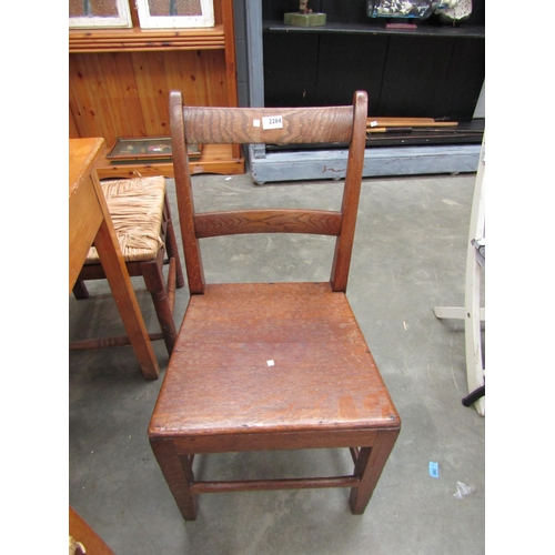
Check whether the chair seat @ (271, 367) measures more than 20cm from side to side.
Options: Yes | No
Yes
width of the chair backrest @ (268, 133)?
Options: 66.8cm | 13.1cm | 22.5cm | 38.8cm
38.8cm
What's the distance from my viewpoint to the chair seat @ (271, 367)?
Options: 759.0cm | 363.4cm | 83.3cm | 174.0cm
83.3cm
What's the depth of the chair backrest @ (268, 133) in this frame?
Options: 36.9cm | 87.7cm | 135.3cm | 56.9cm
87.7cm
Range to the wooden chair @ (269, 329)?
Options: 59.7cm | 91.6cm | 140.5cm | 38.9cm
91.6cm
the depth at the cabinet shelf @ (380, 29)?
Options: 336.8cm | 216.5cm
216.5cm
